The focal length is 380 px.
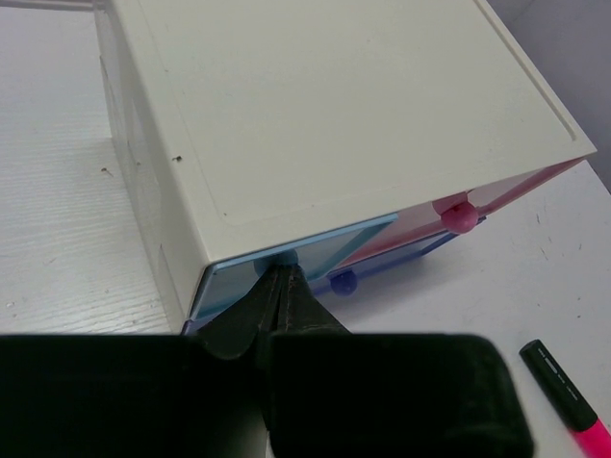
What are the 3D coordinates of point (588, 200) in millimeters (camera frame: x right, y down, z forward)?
(359, -36, 482)

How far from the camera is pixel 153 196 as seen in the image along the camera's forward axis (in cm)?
16.4

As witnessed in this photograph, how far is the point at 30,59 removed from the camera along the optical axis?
296mm

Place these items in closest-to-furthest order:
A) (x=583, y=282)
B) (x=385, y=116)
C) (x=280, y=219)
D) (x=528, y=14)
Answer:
(x=280, y=219), (x=385, y=116), (x=583, y=282), (x=528, y=14)

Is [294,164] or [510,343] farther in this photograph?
[510,343]

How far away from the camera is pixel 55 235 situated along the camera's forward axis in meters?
0.25

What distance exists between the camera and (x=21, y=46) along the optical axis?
298 millimetres

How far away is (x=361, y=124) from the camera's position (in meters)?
0.16

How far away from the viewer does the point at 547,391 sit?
326mm

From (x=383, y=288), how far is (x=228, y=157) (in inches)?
8.80

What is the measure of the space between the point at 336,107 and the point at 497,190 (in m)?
0.11

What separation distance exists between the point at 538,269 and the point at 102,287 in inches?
15.97

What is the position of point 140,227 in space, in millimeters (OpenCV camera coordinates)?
(-111, -1, 253)

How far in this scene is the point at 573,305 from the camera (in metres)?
0.39

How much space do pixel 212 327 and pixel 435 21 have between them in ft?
0.72

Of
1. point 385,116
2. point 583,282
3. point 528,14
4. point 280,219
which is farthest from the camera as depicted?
point 528,14

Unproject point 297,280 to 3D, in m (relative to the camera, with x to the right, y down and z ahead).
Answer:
(-0.003, 0.017, 0.124)

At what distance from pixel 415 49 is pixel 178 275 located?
0.17 metres

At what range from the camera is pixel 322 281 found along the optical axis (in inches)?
11.50

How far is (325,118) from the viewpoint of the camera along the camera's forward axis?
0.15m

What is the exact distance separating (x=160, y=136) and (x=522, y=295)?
14.69 inches

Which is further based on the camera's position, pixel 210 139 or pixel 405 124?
pixel 405 124

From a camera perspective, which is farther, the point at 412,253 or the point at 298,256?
the point at 412,253
